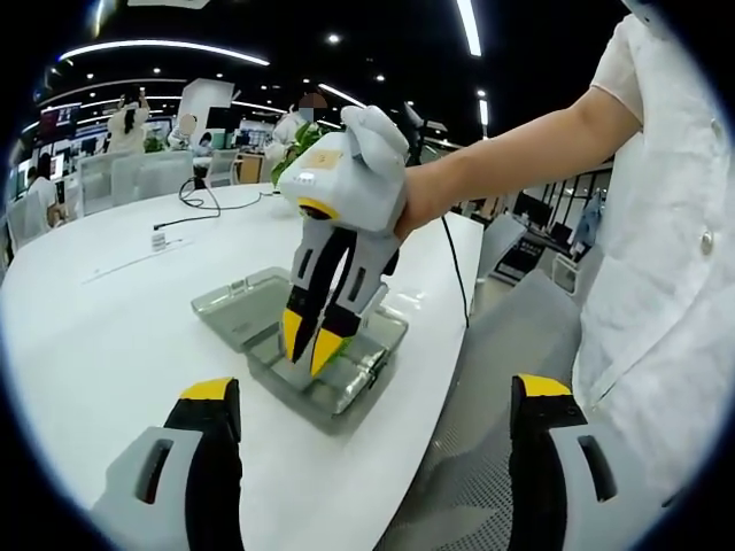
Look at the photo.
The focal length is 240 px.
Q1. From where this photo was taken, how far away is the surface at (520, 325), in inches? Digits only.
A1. 10.8

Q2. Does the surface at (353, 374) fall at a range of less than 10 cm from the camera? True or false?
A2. false

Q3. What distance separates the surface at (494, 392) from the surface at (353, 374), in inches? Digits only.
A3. 6.5

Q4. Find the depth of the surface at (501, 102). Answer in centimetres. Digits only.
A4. 313.1

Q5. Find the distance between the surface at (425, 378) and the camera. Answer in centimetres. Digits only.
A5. 28.0

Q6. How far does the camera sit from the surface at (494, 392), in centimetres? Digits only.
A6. 22.6

